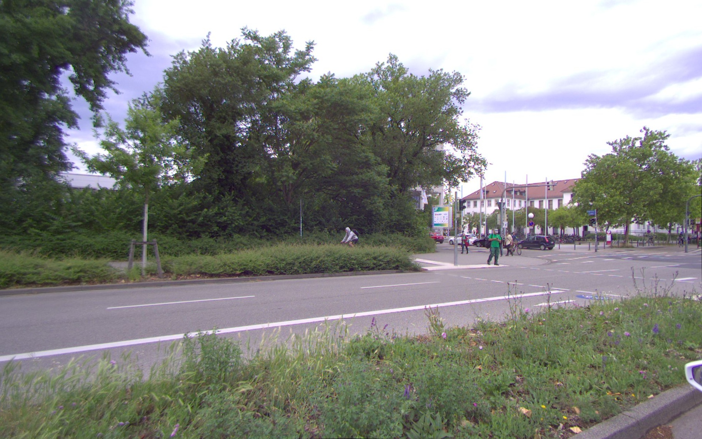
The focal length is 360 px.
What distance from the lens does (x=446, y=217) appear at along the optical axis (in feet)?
170

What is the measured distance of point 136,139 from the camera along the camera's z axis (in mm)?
10969

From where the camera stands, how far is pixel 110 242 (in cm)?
1526

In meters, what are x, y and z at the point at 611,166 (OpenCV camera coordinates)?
(28.21, -5.84, 39.32)

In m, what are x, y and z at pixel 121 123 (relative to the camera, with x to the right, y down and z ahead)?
(-6.66, -2.72, 10.35)

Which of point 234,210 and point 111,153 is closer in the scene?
point 111,153

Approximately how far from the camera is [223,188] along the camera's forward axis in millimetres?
20632

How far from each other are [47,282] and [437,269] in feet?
41.7

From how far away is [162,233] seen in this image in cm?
1672

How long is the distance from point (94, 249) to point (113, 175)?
6263 millimetres

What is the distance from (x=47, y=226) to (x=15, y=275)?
6.63 m

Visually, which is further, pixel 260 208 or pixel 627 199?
pixel 627 199

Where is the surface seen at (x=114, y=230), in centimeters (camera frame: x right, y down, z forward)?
(-1044, 34, 1569)

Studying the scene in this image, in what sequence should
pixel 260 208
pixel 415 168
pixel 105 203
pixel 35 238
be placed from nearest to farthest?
pixel 35 238 < pixel 105 203 < pixel 260 208 < pixel 415 168

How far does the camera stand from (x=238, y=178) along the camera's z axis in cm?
1876

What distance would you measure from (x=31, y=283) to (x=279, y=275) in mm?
6467

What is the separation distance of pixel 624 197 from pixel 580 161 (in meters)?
6.37

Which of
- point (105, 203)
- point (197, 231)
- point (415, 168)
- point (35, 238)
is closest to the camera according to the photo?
point (35, 238)

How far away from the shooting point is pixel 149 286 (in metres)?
9.65

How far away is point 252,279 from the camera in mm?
11177

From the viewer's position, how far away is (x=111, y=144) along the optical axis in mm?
10463

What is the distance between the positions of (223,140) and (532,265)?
659 inches

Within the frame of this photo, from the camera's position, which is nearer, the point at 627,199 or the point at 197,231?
the point at 197,231
